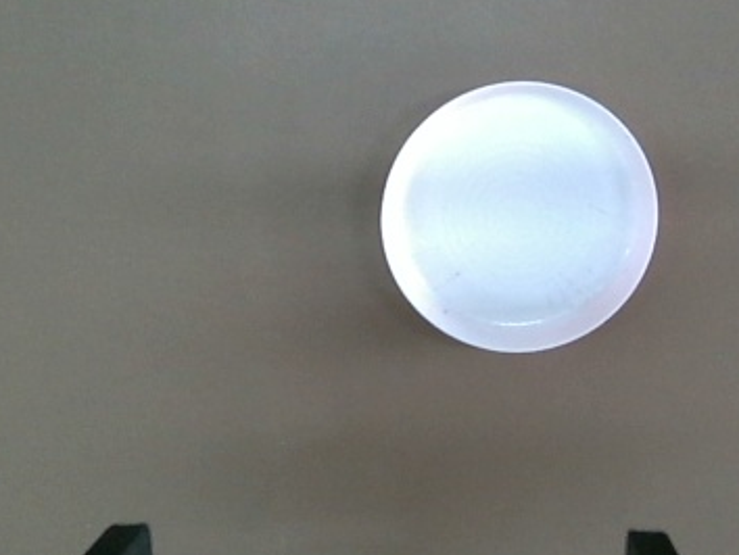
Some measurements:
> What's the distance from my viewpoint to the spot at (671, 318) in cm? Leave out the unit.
56
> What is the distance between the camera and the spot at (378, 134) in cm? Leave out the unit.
54
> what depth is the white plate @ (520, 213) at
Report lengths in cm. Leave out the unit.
55
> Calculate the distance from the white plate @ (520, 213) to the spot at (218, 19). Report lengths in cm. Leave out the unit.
24
